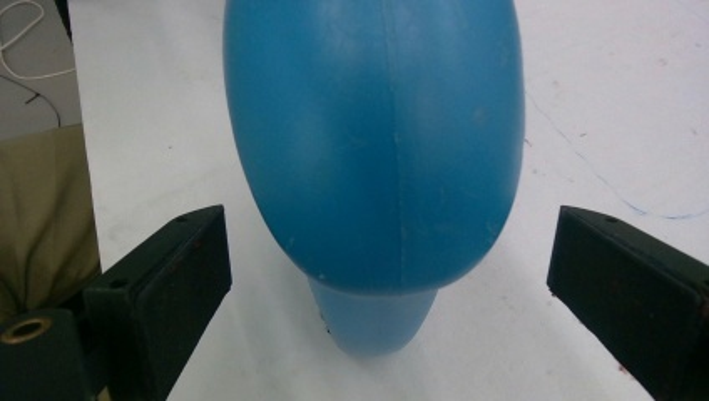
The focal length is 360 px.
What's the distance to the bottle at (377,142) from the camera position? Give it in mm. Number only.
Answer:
49
